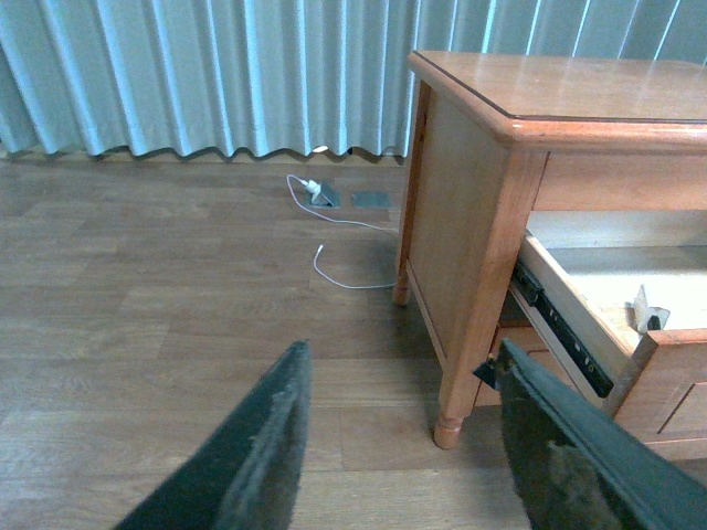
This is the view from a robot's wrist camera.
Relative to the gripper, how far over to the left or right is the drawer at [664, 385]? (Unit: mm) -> right by 209 millimeters
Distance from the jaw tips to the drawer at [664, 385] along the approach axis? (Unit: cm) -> about 14.7 centimeters
